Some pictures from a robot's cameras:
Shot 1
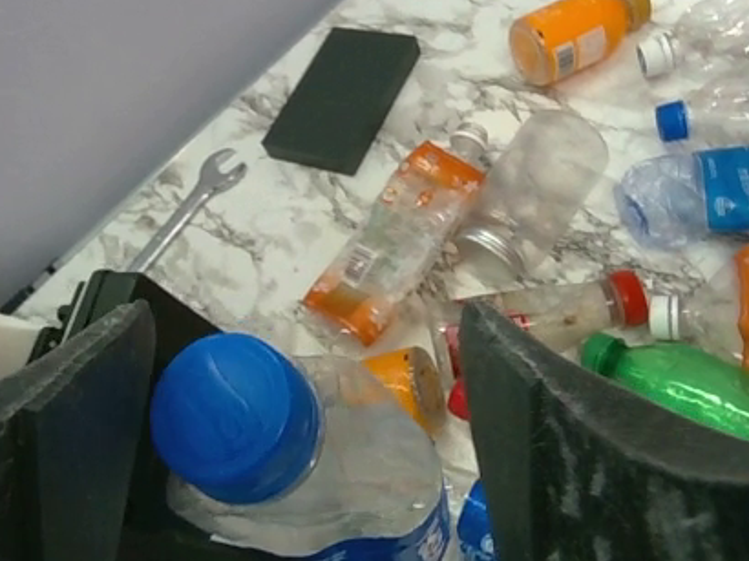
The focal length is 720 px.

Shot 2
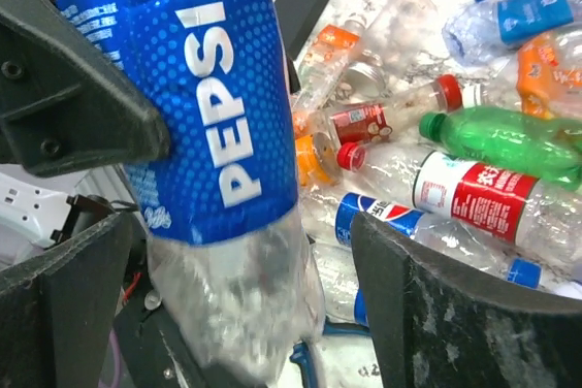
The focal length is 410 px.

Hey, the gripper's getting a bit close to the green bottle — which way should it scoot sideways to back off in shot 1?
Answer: left
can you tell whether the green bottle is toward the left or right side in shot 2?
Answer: right
